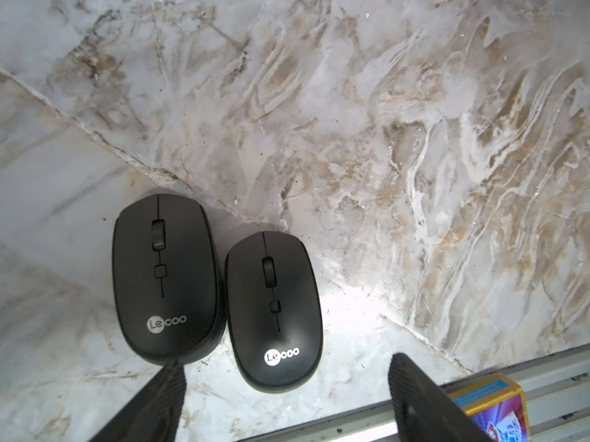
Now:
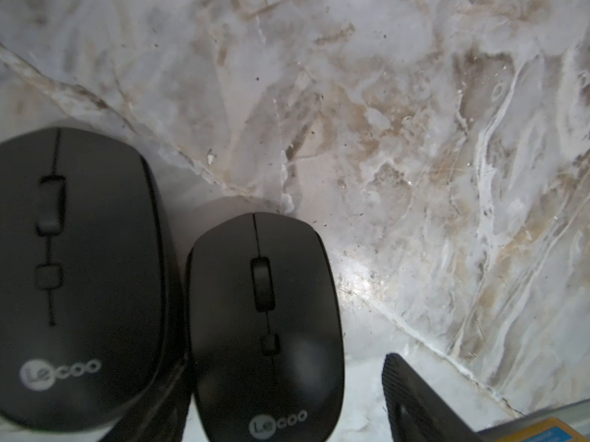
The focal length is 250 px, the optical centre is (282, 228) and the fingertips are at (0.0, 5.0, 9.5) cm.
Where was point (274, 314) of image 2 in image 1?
[276, 289]
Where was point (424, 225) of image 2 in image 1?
[376, 233]
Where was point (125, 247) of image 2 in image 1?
[196, 254]
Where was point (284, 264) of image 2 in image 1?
[282, 261]
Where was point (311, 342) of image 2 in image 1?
[299, 306]
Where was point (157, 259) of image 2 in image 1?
[212, 261]
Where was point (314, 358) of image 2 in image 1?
[302, 316]
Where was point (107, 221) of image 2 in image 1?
[186, 241]
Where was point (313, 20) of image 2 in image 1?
[292, 117]
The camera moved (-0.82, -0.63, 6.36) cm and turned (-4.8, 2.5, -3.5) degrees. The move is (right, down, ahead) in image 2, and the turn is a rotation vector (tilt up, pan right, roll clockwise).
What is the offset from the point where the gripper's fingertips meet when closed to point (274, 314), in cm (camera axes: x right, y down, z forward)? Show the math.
Same point in image 1: (276, 289)
Lens distortion: small
Without the rotation = (276, 289) rotated by (4.8, -2.5, 3.5) degrees = (262, 267)
Parallax in y = 267 - 314 = -47 px
Pixels from centre = 267 - 228 = 39 px
Depth = (focal length * move down - pixels from centre * move ahead) / parallax = (250 * (-0.63) - 39 * 6.36) / (-47) = (-157.5 - 248.04) / (-47) = -405.54 / (-47) = 8.6 cm
Right of the camera ~ -0.3 cm
Down from the camera ~ 2.8 cm
Offset = (right, down, depth) - fingertips = (-0.3, 2.8, 8.6) - (0.0, 5.0, 9.5) = (-0.3, -2.2, -0.9) cm
Between the fingers? no
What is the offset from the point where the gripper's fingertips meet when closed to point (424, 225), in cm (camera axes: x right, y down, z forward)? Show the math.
Same point in image 1: (376, 233)
Lens distortion: small
Without the rotation = (376, 233) rotated by (4.8, -2.5, 3.5) degrees = (364, 217)
Parallax in x = 364 - 424 = -60 px
Pixels from centre = 364 - 282 = 82 px
Depth = (focal length * move right - pixels from centre * move ahead) / parallax = (250 * (-0.82) - 82 * 6.36) / (-60) = (-205 - 521.52) / (-60) = -726.52 / (-60) = 12.1 cm
Right of the camera = (x - centre x) * depth / focal length = (424 - 282) * 12.1 / 250 = 6.9 cm
Down from the camera = (y - centre y) * depth / focal length = (225 - 228) * 12.1 / 250 = -0.1 cm
Offset = (right, down, depth) - fingertips = (6.9, -0.1, 12.1) - (0.0, 5.0, 9.5) = (6.9, -5.1, 2.6) cm
Between the fingers? no
